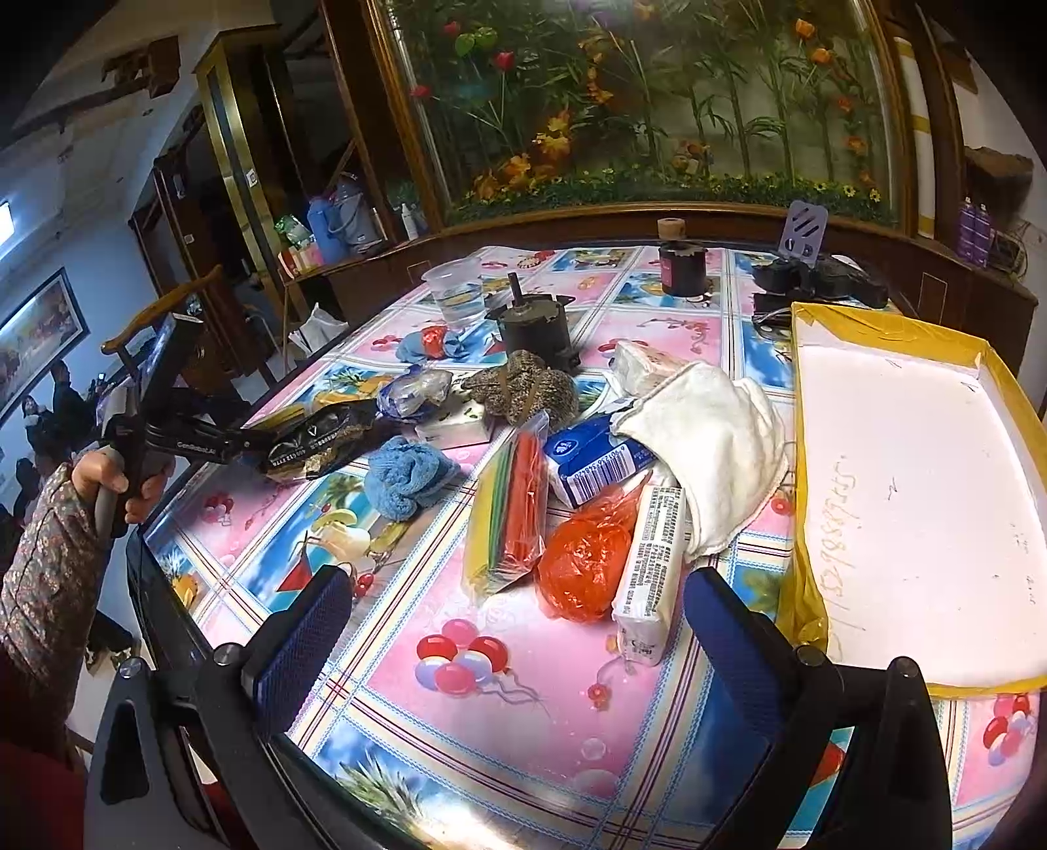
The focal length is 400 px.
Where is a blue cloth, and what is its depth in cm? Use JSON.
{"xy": [409, 478], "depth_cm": 24.0}
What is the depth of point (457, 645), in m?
0.179
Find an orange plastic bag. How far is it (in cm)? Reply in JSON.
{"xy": [583, 563], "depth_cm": 15.1}
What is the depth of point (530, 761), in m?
0.129
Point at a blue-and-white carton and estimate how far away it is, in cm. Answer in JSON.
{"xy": [589, 458], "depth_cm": 19.8}
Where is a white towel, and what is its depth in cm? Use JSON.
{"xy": [714, 445], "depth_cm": 17.7}
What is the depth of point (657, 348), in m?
0.345
